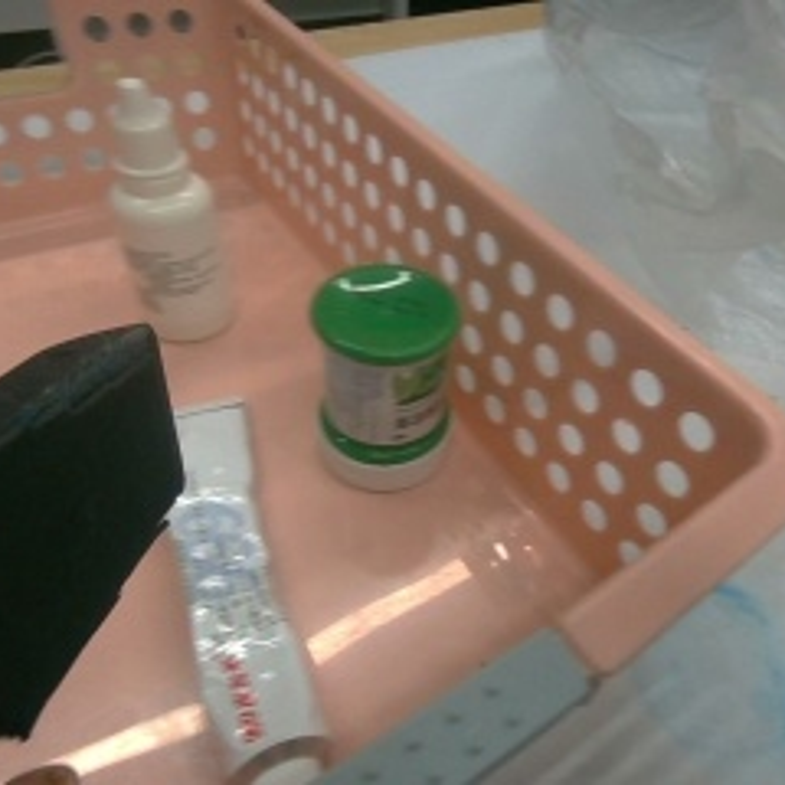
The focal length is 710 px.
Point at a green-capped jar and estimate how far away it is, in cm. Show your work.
Location: (384, 309)
Opposite edges: (385, 266), (385, 488)
Size in pixels = 488 - 266 = 222 px
True size: about 6.4 cm
Distance from the camera = focal length * true size / size in pixels = 710 * 6.4 / 222 = 20.5 cm
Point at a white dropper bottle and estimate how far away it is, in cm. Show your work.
Location: (158, 197)
Opposite edges: (126, 81), (202, 335)
Size in pixels = sqrt((202 - 126)^2 + (335 - 81)^2) = 265 px
True size: about 8.1 cm
Distance from the camera = focal length * true size / size in pixels = 710 * 8.1 / 265 = 21.7 cm
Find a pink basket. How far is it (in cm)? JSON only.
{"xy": [626, 475], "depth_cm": 17.3}
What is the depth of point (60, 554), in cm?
6.5
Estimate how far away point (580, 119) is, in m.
0.398
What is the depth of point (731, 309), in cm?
29.5
